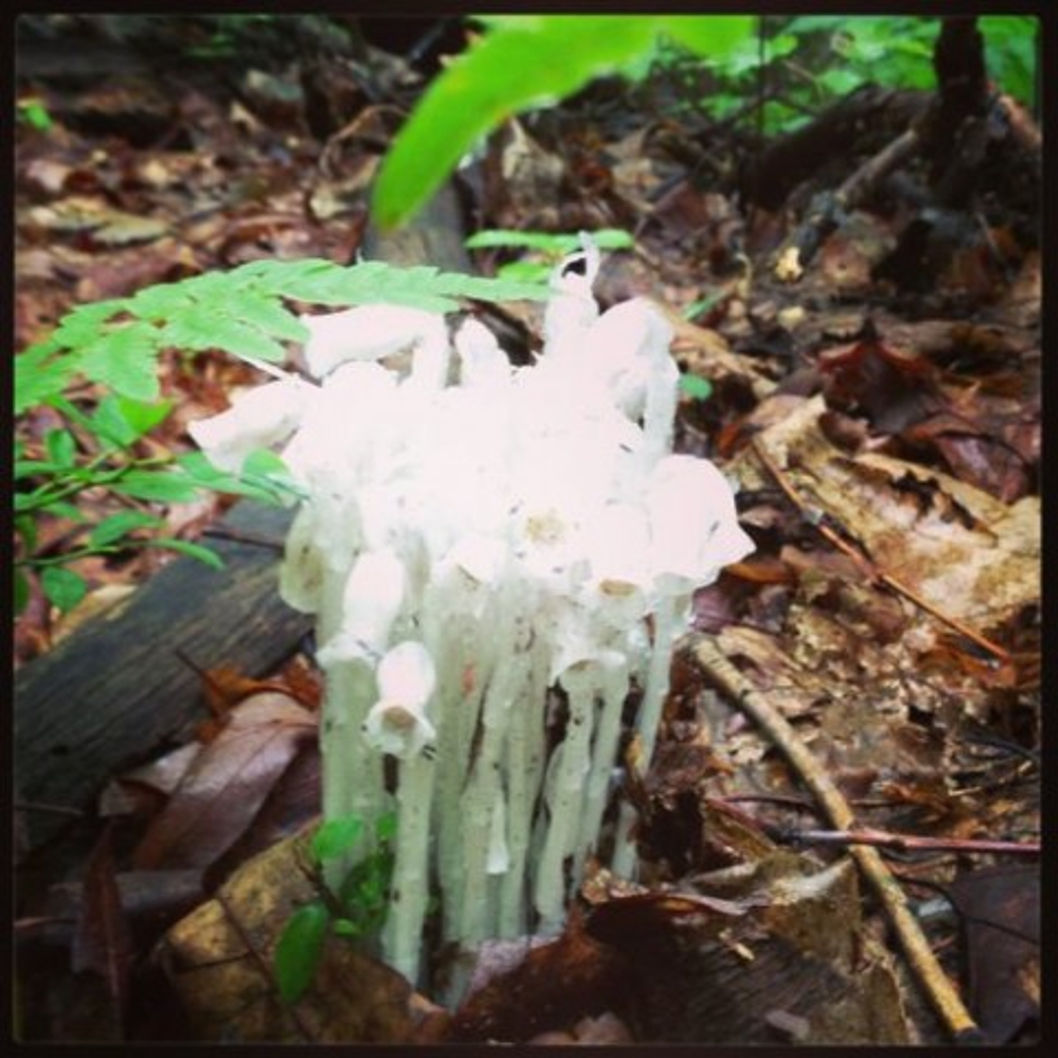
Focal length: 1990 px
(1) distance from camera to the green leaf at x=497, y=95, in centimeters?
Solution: Around 26.1 cm.
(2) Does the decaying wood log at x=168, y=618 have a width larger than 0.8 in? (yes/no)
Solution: Yes.
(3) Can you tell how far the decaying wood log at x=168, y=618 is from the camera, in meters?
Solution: Around 0.659 m.
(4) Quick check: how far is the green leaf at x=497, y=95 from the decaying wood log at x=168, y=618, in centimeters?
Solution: Around 42.4 cm.
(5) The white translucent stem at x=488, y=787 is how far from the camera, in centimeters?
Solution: Around 49.1 cm.
